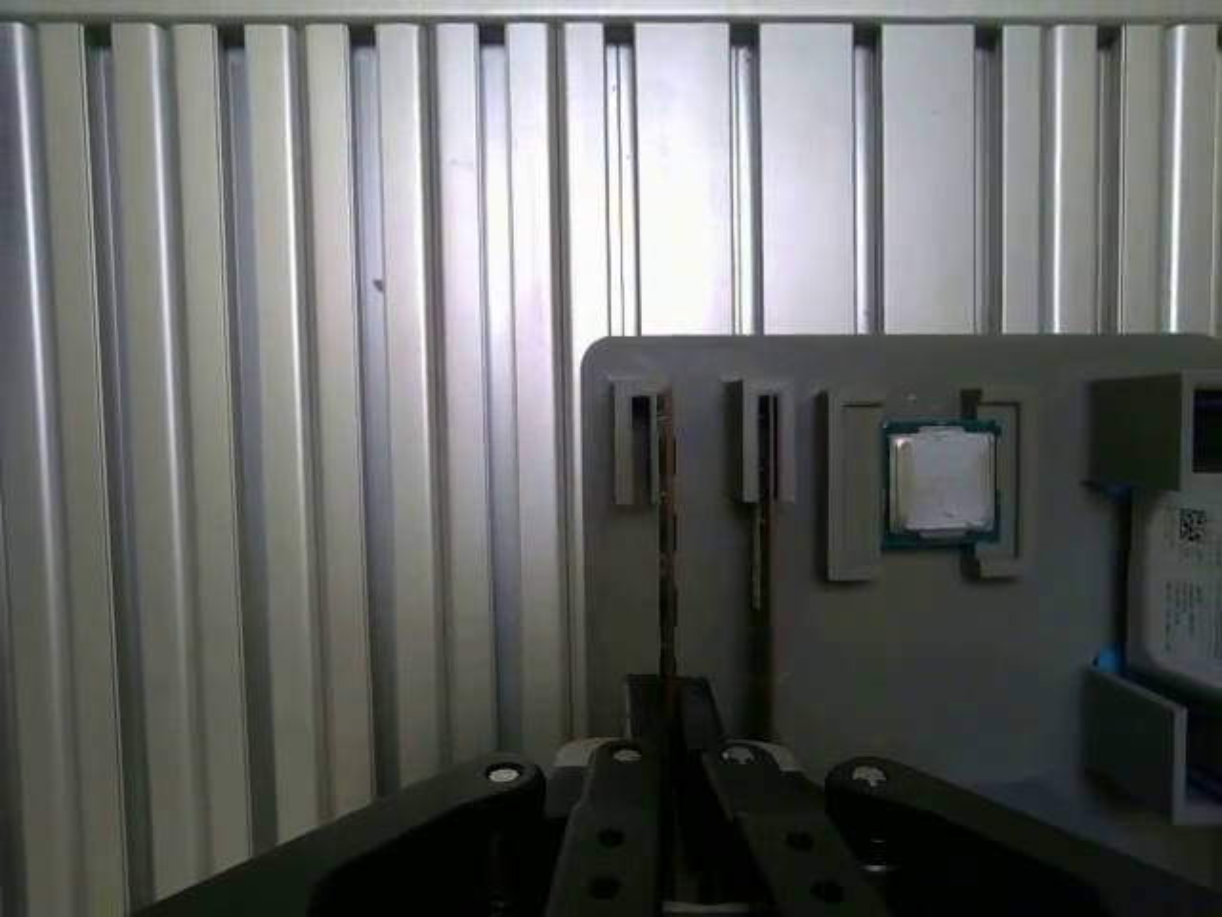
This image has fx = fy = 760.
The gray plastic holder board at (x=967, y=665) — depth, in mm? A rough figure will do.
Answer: 238 mm
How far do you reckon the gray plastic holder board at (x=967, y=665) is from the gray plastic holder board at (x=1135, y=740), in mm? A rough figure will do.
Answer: 48 mm
